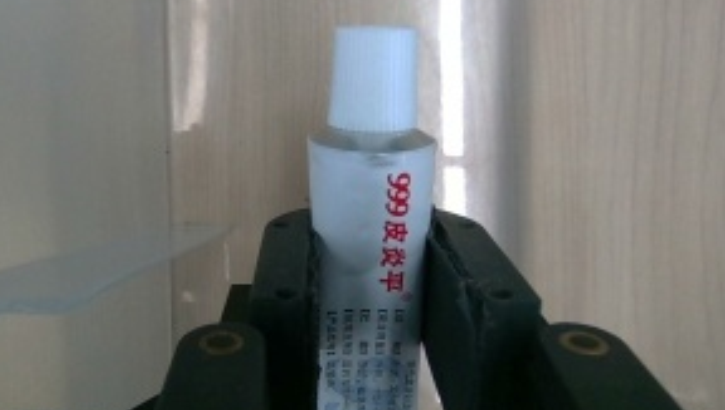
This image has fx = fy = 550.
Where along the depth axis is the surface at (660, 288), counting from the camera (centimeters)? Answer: 15.3 centimeters
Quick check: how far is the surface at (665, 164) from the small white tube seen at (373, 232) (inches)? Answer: 3.9 inches
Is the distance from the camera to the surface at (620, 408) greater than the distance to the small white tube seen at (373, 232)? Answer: no
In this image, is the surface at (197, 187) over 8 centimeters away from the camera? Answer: yes
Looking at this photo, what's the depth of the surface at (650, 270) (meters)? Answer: 0.152 meters
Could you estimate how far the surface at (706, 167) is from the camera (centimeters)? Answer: 15.2 centimeters
